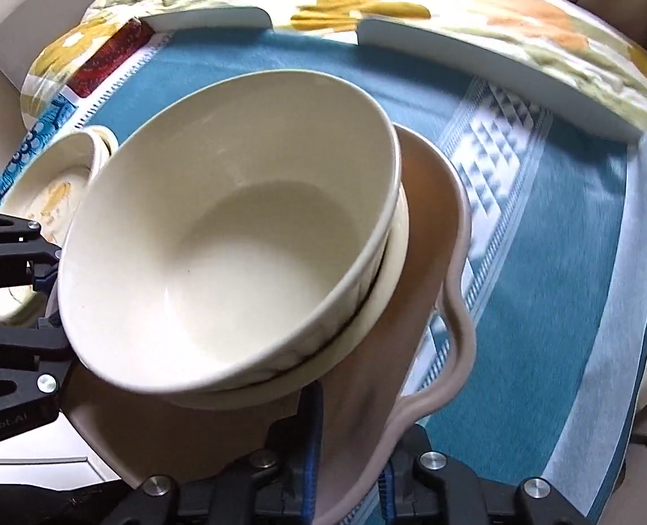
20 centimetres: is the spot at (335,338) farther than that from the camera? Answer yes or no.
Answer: no
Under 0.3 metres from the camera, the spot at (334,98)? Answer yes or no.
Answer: yes
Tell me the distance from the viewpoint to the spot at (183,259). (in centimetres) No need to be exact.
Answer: 14 centimetres
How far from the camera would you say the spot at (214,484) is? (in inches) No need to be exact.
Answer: 3 inches
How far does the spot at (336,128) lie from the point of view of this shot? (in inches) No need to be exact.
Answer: 5 inches
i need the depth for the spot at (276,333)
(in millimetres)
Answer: 114 millimetres
